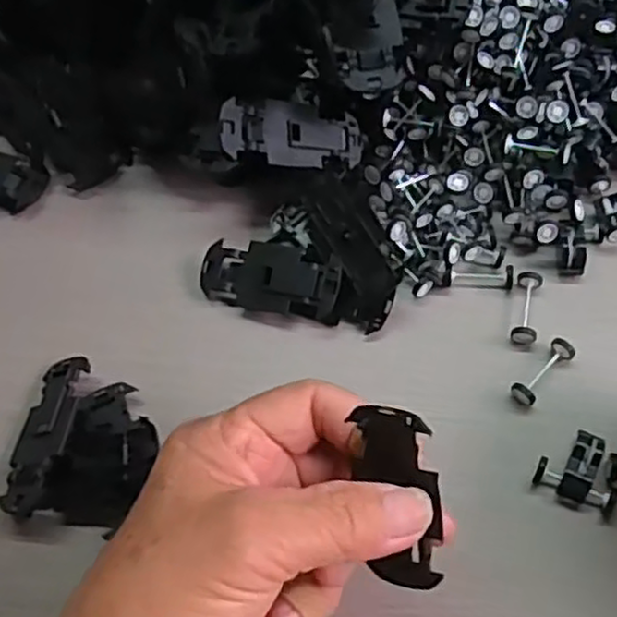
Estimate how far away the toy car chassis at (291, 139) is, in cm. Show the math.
Edge pixels: (218, 127), (364, 143)
True size ≈ 6.5 cm
Size in pixels = sqrt((364 - 218)^2 + (143 - 127)^2) = 147 px
Focal length ≈ 720 px
Depth = focal length * true size / size in pixels = 720 * 6.5 / 147 = 31.8 cm
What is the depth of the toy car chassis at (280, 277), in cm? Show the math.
Edge pixels: (202, 264), (341, 289)
True size ≈ 6.2 cm
Size in pixels = sqrt((341 - 202)^2 + (289 - 264)^2) = 141 px
Depth = focal length * true size / size in pixels = 720 * 6.2 / 141 = 31.7 cm
